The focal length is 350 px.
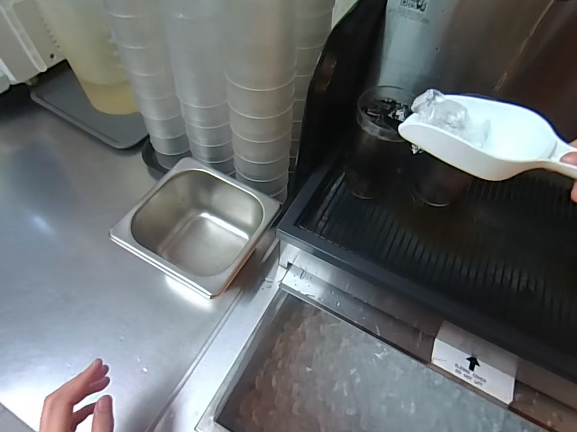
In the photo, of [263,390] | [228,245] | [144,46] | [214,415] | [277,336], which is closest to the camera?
[214,415]

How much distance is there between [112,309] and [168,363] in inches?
4.58

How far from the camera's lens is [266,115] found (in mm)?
437

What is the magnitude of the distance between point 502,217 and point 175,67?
490mm

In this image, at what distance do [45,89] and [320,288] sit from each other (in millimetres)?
705

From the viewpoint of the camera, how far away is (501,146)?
0.311m

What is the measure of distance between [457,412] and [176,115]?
70.6 centimetres

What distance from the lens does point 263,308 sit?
488mm

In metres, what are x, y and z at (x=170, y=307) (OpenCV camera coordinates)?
(-0.168, 0.131, 0.494)

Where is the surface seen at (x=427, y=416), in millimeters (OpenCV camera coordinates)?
(256, 368, 639)

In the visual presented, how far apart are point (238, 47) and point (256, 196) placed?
192 mm

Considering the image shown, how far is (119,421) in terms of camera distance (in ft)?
1.368

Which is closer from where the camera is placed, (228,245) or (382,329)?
(382,329)

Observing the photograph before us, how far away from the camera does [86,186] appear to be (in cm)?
82.7

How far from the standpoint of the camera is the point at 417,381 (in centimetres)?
67.5

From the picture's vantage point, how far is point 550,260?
1.594 ft

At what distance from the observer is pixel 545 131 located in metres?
0.294

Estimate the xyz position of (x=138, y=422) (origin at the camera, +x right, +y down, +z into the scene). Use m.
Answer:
(-0.180, 0.247, 0.416)

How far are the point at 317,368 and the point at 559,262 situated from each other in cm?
43.9

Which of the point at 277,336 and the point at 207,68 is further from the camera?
the point at 277,336

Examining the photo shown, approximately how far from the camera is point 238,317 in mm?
484

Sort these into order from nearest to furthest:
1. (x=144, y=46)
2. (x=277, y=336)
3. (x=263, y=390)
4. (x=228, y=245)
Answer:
(x=144, y=46)
(x=228, y=245)
(x=263, y=390)
(x=277, y=336)

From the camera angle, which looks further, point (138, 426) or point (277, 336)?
point (277, 336)
